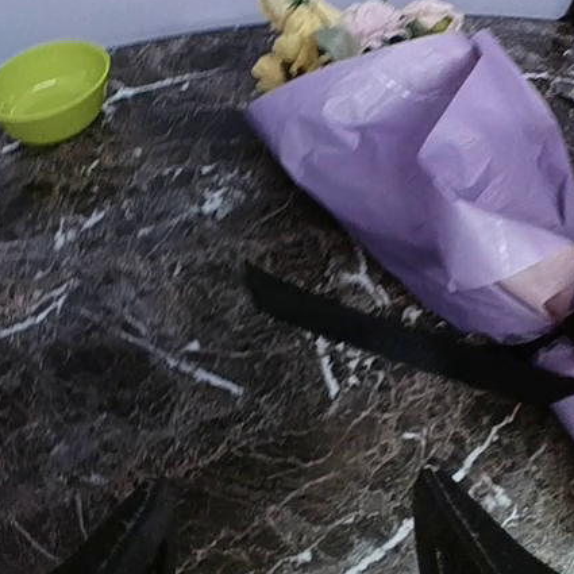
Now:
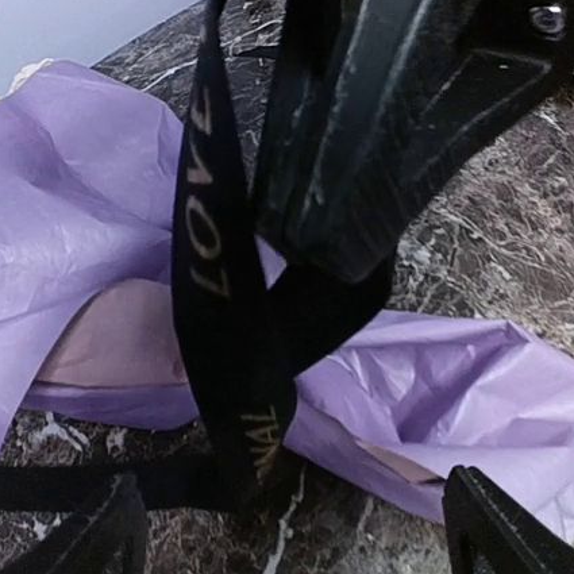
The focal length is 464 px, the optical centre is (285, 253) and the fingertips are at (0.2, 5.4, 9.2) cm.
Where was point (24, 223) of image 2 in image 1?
[521, 165]
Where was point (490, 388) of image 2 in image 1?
out of view
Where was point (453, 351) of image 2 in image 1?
out of view
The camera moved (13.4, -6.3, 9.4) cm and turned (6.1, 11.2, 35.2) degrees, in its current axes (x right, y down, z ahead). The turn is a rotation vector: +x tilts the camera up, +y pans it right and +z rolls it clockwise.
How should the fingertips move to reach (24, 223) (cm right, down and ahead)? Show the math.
Same point in image 1: (521, 165)
Lens distortion: too large to triangulate
Estimated depth ≈ 15.1 cm
Right of the camera ≈ -9.5 cm
Down from the camera ≈ -1.1 cm
From the fingertips = (right, down, depth) − fingertips = (-9.5, -1.1, 15.1) − (0.2, 5.4, 9.2) = (-9.7, -6.5, 5.9) cm
Between the fingers? no
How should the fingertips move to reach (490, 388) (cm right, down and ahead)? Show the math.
Same point in image 1: out of view, so can't triangulate
Estimated depth ≈ 15.4 cm
Right of the camera ≈ 7.5 cm
Down from the camera ≈ 5.0 cm
From the fingertips = (right, down, depth) − fingertips = (7.5, 5.0, 15.4) − (0.2, 5.4, 9.2) = (7.3, -0.4, 6.2) cm
Between the fingers? no
